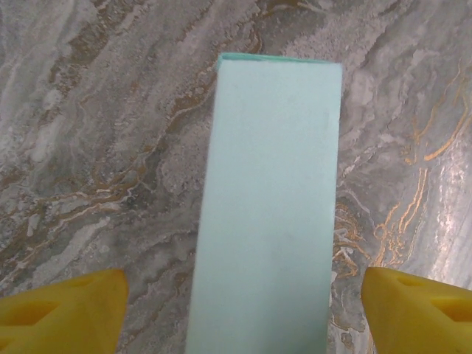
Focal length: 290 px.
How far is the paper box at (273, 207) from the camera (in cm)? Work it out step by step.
Real span ≈ 4.0 cm
Edge pixels: (202, 202), (334, 212)
Span in the image = √((334 − 202)² + (212 − 202)²) = 132 px
Depth = focal length × real span / span in the image = 290 × 4.0 / 132 = 8.8 cm
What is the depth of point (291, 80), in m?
0.091
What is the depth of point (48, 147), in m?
0.212
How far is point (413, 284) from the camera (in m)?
0.077
